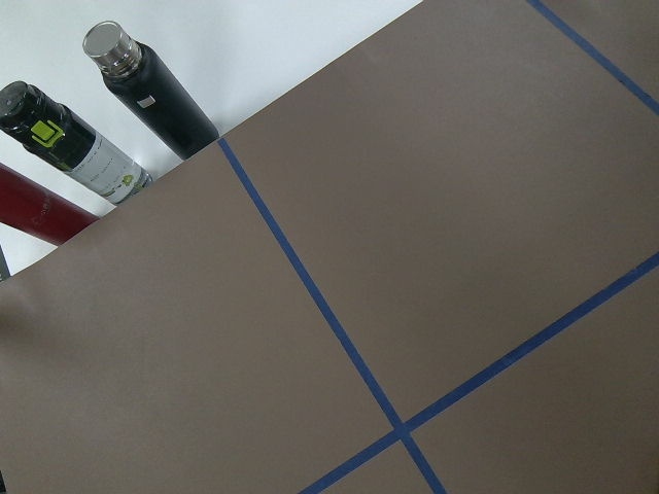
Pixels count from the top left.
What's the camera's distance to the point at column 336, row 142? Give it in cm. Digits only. 56.8
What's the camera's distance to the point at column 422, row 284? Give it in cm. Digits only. 49.6
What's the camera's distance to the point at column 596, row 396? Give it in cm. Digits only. 43.1
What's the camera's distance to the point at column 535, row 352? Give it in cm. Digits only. 45.3
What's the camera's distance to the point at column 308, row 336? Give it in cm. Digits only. 50.5
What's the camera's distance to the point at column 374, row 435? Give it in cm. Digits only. 46.1
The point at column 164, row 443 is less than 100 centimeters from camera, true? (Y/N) Y.
